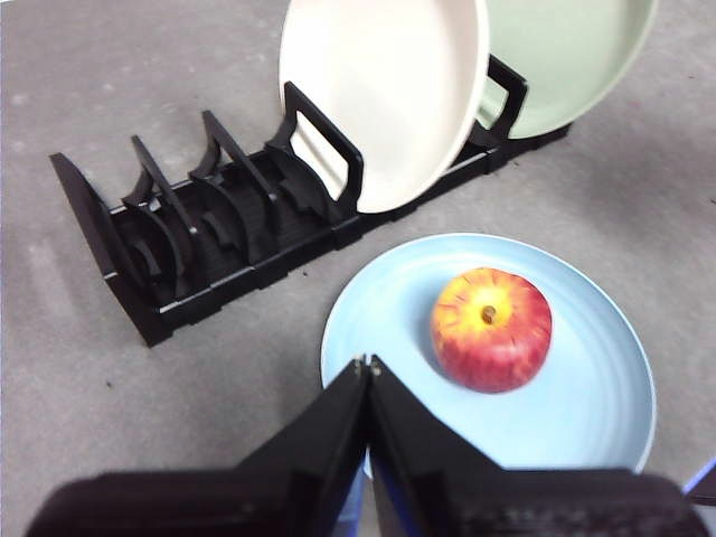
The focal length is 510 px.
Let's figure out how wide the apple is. Approximately 6.8 cm.
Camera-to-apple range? Approximately 28.6 cm.
